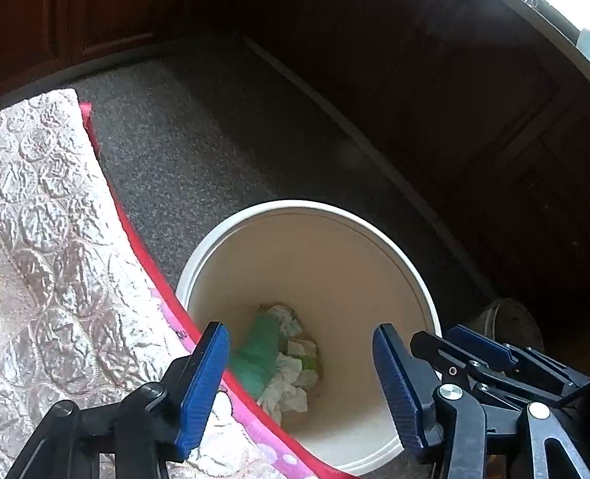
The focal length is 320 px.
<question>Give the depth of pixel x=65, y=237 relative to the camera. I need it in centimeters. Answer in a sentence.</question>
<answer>Pixel x=65, y=237 has a depth from the camera of 14.2 cm.</answer>
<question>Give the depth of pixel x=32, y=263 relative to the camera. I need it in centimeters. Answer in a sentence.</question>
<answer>Pixel x=32, y=263 has a depth from the camera of 12.9 cm.</answer>
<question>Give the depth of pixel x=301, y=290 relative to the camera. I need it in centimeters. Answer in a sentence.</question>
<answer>Pixel x=301, y=290 has a depth from the camera of 45.2 cm.</answer>
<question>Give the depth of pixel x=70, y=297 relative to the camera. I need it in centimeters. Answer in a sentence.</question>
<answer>Pixel x=70, y=297 has a depth from the camera of 12.7 cm.</answer>
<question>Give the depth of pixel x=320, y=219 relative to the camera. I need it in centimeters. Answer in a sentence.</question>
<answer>Pixel x=320, y=219 has a depth from the camera of 34.4 cm.</answer>
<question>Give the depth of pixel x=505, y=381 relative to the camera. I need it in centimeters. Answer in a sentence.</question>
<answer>Pixel x=505, y=381 has a depth from the camera of 12.4 cm.</answer>
